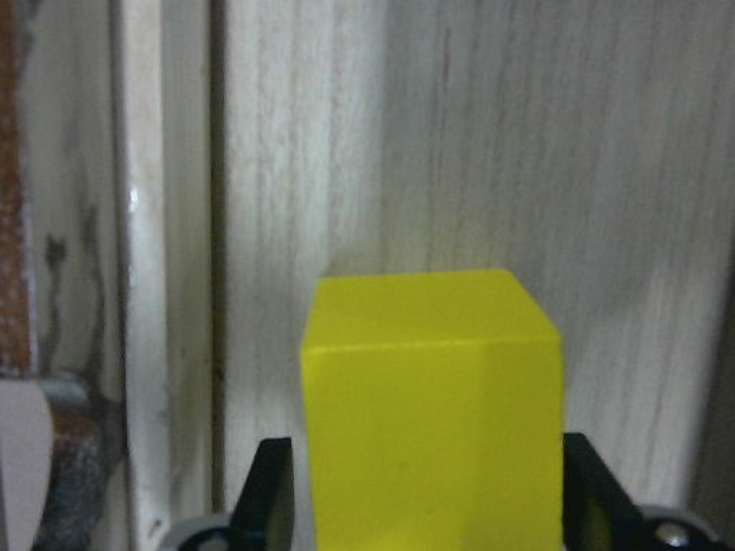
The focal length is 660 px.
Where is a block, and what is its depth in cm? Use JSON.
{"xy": [431, 416], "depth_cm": 12.5}
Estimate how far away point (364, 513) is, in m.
0.13
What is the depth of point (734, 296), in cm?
17.3
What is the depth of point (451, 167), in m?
0.17
